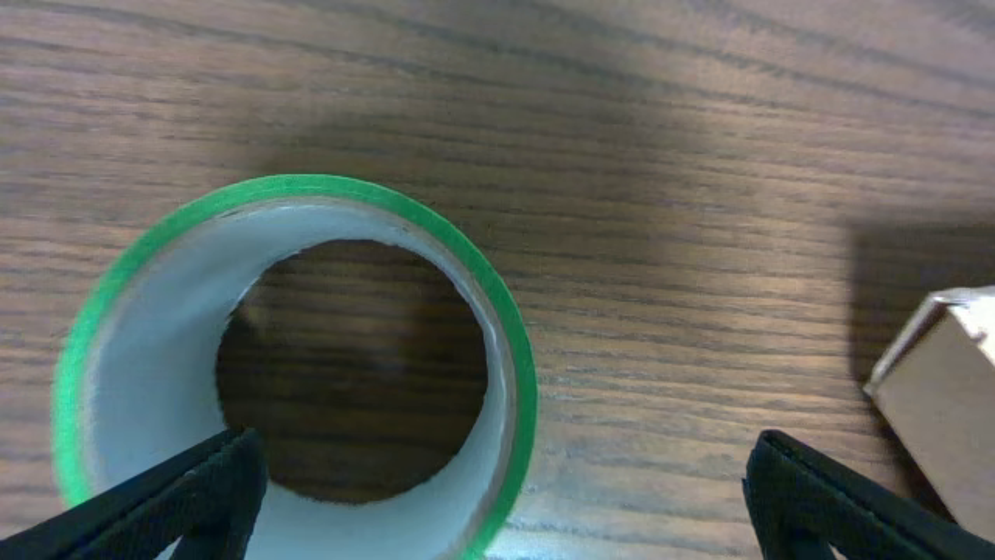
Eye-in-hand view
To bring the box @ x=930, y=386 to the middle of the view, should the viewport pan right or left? Right
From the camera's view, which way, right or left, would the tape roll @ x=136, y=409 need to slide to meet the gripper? Right
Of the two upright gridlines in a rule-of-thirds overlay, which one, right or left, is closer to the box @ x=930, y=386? Right
